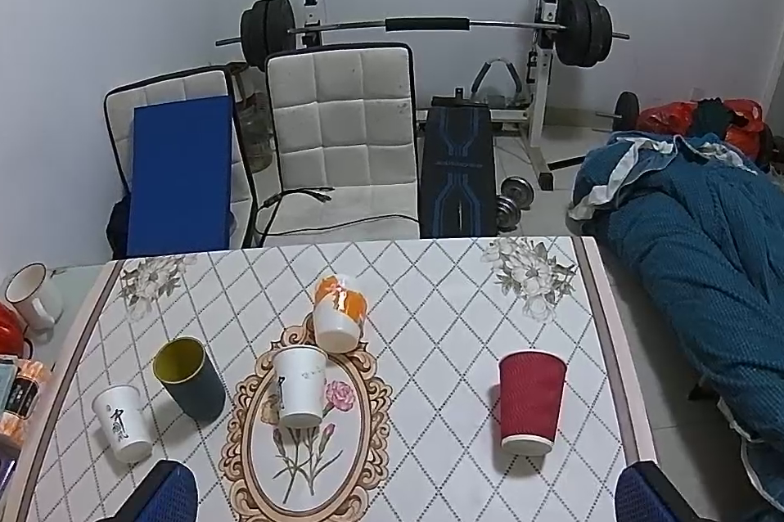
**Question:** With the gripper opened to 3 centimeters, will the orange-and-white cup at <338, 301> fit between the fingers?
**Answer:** no

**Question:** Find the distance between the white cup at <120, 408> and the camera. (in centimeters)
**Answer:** around 55.8 centimeters

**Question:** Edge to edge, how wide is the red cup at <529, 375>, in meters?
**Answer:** around 0.070 meters

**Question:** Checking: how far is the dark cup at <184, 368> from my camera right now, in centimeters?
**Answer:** around 58.4 centimeters

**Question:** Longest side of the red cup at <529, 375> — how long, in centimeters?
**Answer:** around 12.1 centimeters

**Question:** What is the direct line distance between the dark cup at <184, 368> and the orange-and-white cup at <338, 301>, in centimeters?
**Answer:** around 21.6 centimeters

